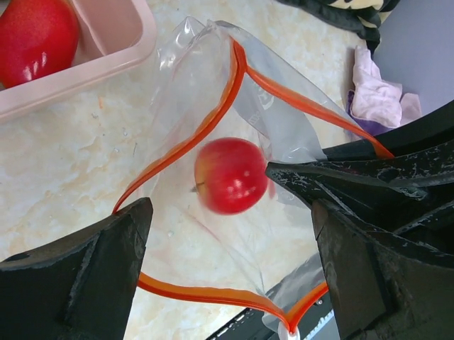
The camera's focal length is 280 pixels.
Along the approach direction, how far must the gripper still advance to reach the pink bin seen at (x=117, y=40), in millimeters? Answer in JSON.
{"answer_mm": 187}
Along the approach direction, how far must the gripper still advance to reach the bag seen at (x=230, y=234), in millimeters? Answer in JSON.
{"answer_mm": 117}
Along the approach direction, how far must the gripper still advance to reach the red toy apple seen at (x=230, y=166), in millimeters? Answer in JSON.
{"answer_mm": 103}
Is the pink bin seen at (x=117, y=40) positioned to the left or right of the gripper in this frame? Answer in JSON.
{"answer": "left"}
